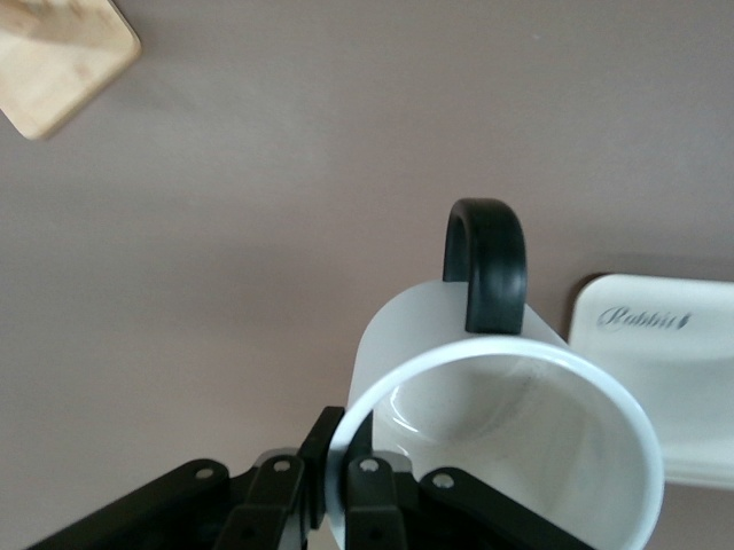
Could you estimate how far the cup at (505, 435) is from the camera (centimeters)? 19.7
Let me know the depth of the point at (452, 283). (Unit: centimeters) 17.6
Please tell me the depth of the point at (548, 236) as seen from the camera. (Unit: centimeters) 44.0
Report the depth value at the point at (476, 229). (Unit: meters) 0.129
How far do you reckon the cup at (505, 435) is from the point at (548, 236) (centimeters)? 29.2
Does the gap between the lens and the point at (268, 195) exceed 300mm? yep
